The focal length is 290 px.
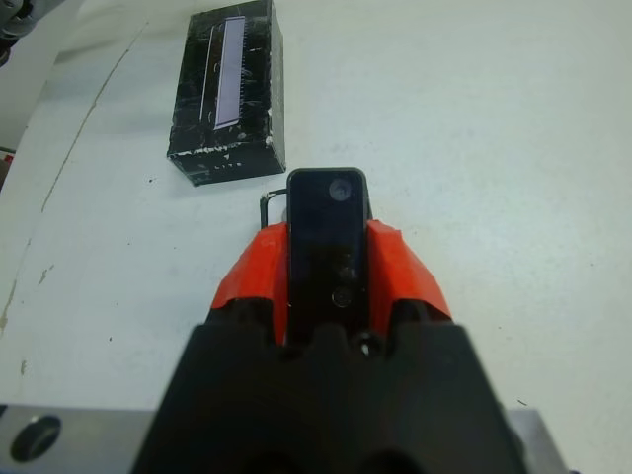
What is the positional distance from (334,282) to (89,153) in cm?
19.5

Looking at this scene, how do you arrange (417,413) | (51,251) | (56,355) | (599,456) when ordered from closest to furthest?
(417,413) → (599,456) → (56,355) → (51,251)

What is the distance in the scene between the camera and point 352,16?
0.199 meters

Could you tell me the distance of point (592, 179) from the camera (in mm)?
135

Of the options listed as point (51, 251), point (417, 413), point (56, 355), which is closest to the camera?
point (417, 413)

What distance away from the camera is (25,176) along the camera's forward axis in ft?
0.640

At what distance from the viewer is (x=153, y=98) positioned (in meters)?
0.201

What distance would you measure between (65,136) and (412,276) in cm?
25.3

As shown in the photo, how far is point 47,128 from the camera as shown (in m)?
0.208

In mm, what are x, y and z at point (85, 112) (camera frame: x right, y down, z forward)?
(-172, -103, 208)

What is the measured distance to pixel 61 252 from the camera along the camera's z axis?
16.7cm

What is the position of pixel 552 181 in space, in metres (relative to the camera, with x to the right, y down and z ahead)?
(0.106, -0.035, 0.137)

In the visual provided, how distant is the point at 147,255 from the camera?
6.20 inches

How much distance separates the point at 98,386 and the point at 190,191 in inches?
4.22

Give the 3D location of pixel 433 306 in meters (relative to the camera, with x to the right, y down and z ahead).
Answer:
(0.027, 0.013, 0.074)

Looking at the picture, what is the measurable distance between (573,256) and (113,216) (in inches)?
9.23

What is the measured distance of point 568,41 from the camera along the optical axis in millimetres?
165

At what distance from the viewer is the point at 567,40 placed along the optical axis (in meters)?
0.165

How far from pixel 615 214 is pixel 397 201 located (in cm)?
9.5

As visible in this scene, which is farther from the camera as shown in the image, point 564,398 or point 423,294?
point 564,398

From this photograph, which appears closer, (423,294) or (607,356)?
(423,294)

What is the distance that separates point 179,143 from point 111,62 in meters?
0.152
